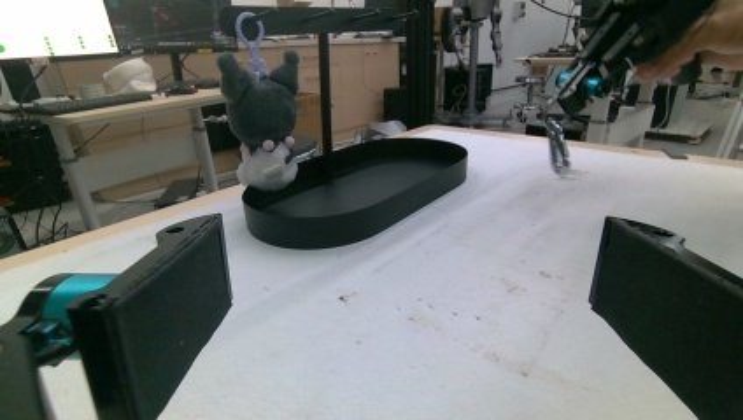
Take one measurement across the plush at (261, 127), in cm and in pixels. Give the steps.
Actual size ≈ 10.5 cm
Edges: (259, 75), (265, 189)
Size in pixels = sqrt((265 - 259)^2 + (189 - 75)^2) = 114 px
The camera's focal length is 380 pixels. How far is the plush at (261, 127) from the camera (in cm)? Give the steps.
Depth = focal length * actual size / size in pixels = 380 * 10.5 / 114 = 35.0 cm
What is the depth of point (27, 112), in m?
1.22
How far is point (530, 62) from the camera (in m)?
1.89
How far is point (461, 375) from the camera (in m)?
0.20
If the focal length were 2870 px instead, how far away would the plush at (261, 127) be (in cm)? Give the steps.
Depth = focal length * actual size / size in pixels = 2870 * 10.5 / 114 = 264.3 cm
